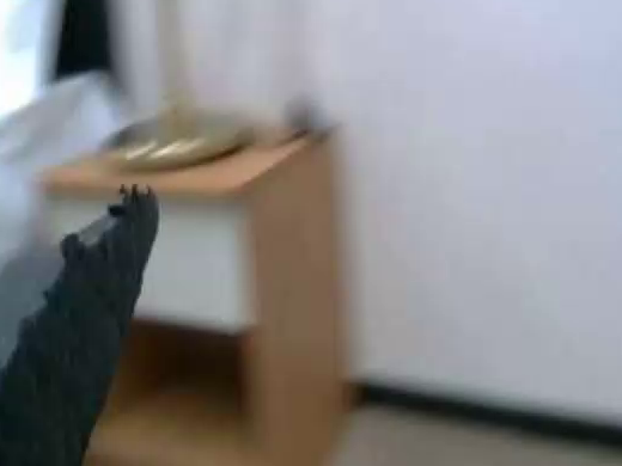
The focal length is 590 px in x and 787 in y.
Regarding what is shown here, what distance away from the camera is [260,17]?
3.551ft

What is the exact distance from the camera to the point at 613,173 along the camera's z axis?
869 mm

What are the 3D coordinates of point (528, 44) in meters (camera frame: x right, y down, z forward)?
(0.340, -0.221, 0.882)

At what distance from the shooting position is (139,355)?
1.114 metres

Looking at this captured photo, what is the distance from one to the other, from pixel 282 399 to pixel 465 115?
17.88 inches

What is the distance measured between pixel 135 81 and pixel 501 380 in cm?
85.2

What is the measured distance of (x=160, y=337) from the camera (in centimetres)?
115.3

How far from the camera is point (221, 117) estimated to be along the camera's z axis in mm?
1010

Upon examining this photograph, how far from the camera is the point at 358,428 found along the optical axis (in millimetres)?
1095

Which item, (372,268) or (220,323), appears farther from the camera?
(372,268)

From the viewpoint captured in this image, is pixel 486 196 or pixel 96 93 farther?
pixel 96 93

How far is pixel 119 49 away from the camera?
48.19 inches

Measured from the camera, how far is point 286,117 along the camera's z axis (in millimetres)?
1086

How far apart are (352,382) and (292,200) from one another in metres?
0.348

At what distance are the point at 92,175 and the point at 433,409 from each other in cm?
67.6

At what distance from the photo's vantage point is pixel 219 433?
3.351ft

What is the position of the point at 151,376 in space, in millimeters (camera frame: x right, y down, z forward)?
(-300, 205, 1129)

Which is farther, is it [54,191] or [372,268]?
[372,268]

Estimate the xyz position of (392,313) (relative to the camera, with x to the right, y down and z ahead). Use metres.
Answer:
(0.157, 0.115, 1.097)

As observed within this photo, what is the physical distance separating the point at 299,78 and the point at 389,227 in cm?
26.4

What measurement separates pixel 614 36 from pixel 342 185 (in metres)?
0.470
